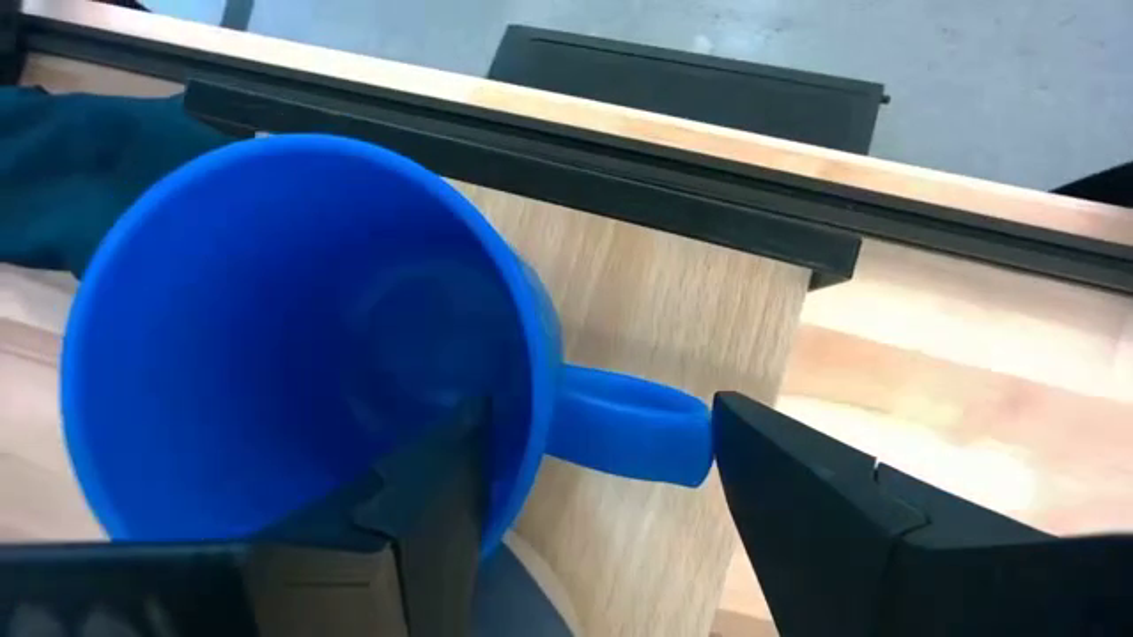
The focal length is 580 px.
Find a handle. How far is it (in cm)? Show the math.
Position in the image: (631, 425)
Edge pixels: (625, 474), (644, 380)
Size in the image = √((644 − 625)² + (474 − 380)²) = 96 px
Physical size ≈ 2.1 cm
Distance from the camera = focal length × physical size / size in the image = 580 × 2.1 / 96 = 12.7 cm
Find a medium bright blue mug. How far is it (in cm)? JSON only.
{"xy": [308, 301], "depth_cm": 14.2}
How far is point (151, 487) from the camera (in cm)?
10.4
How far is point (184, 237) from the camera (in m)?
0.10
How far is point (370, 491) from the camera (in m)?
0.07
